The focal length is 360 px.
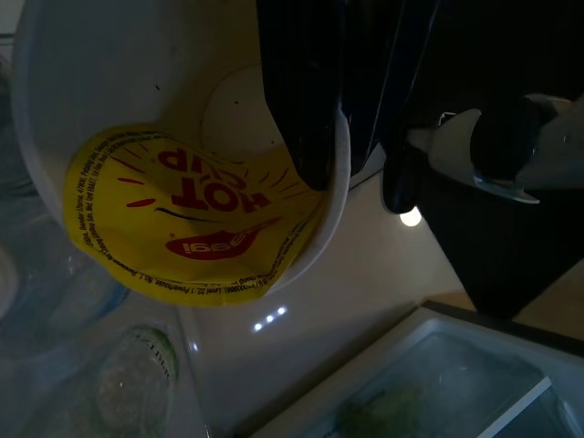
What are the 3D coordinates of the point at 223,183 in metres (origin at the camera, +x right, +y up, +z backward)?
(-0.026, 0.016, -0.139)

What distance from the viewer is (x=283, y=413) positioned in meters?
0.608

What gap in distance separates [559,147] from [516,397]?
279mm

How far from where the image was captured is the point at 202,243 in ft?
0.355

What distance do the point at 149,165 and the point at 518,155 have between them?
13.68 inches

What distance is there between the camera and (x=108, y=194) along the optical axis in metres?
0.108

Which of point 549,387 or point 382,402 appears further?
point 382,402

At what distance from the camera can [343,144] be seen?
0.233ft

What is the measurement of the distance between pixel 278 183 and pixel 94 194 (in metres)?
0.066

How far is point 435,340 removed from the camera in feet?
1.979

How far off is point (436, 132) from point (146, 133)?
452 mm

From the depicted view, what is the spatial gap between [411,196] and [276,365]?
40.4 centimetres

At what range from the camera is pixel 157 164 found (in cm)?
12.8

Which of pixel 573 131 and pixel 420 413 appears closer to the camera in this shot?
pixel 573 131

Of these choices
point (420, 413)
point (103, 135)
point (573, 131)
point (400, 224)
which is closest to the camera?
point (103, 135)

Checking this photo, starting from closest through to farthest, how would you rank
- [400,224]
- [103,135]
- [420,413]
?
[103,135]
[420,413]
[400,224]

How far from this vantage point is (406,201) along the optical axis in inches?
27.58

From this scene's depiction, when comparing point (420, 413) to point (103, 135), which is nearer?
point (103, 135)

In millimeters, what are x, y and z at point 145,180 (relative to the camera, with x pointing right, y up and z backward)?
(-49, 16, -121)

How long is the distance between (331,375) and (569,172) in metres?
0.481

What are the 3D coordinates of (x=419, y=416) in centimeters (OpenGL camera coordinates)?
(20.2, -29.8, -56.5)

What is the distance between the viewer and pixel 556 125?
1.015ft

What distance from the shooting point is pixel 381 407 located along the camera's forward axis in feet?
1.868
